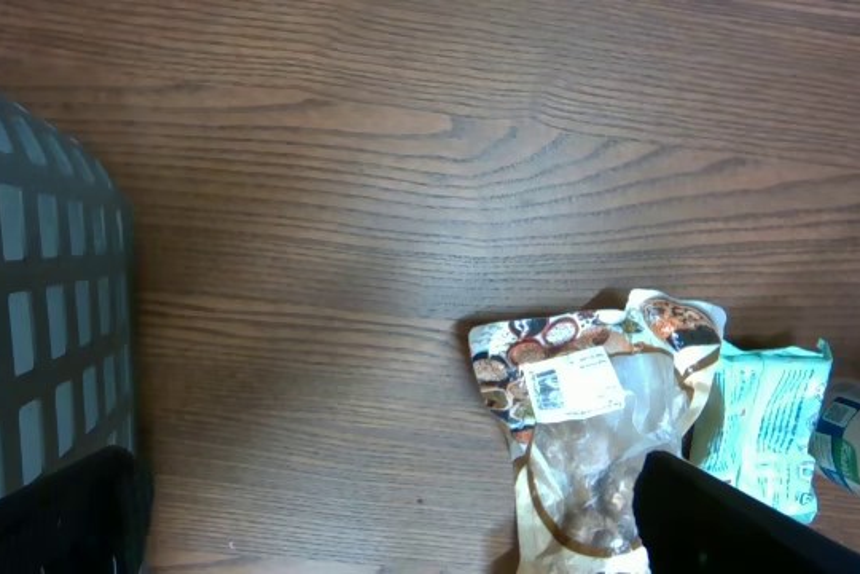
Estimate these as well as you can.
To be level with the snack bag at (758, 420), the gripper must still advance 17.0 centimetres.
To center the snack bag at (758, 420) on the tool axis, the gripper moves 22.0 centimetres to the right and 13.2 centimetres down.
